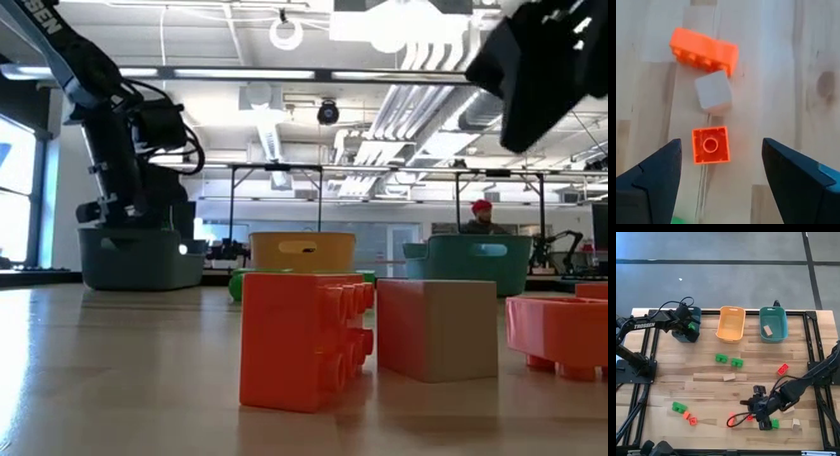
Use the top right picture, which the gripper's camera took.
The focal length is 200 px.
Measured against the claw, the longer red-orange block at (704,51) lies left.
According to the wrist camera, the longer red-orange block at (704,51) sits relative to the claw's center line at 43 mm up.
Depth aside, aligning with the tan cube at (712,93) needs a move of 3 mm left and 8 mm up.
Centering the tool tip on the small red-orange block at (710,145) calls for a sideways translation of 5 mm left.
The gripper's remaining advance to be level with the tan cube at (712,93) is 80 mm.
